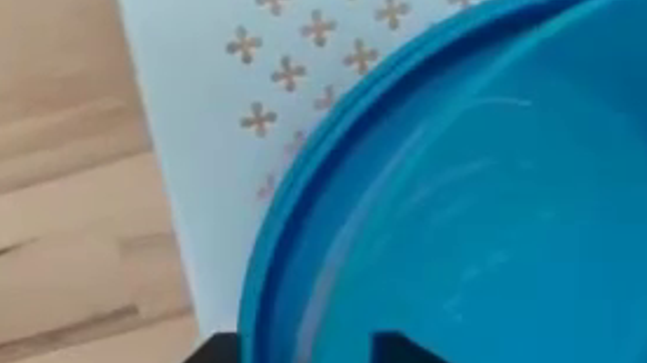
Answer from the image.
nearest to cam (the point at (48,218)|the point at (594,237)): point at (594,237)
camera range to the point at (615,188) (mm): 171
range to the point at (622,139) (mm): 167
camera depth of the point at (226,94) (mm): 161
